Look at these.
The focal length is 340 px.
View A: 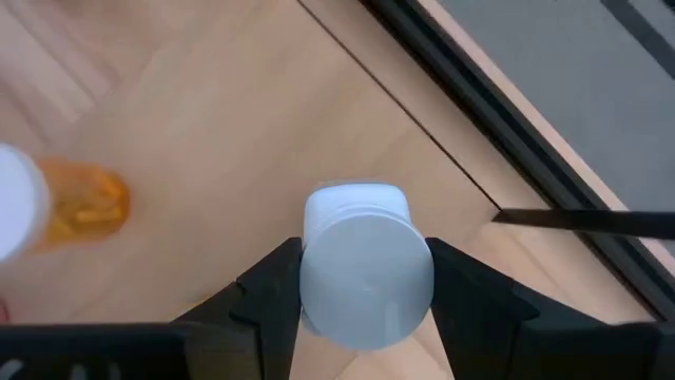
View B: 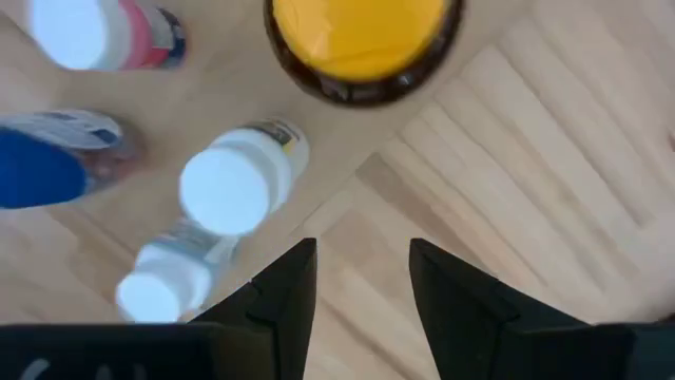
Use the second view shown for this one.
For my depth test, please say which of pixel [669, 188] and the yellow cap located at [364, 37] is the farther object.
Of pixel [669, 188] and the yellow cap located at [364, 37], the one farther from the camera is pixel [669, 188].

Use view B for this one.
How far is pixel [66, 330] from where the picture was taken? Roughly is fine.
From where the picture was taken, pixel [66, 330] is about 35 mm away.

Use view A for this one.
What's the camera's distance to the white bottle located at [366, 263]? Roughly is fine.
The range from the camera to the white bottle located at [366, 263] is 92 mm.

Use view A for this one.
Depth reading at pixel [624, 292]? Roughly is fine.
Pixel [624, 292] appears at a camera distance of 242 mm.

